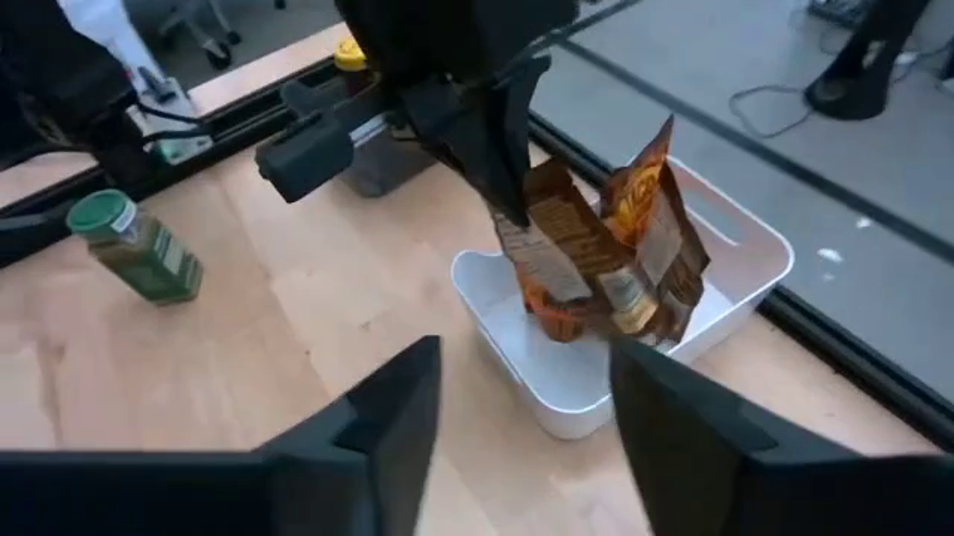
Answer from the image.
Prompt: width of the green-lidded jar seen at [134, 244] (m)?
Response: 0.054 meters

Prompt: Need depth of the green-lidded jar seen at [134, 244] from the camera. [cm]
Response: 38.3 centimeters

